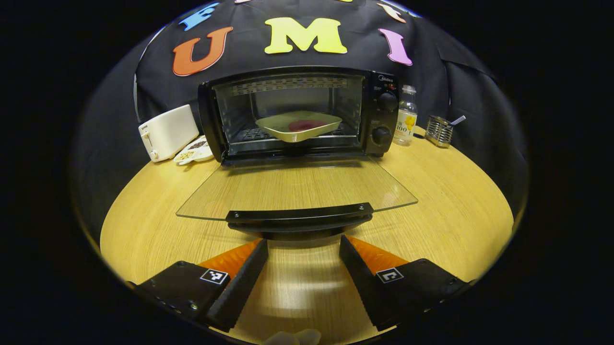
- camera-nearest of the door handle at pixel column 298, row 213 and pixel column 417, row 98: door handle at pixel column 298, row 213
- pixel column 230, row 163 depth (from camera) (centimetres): 26.2
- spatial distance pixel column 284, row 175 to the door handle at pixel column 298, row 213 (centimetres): 14.5
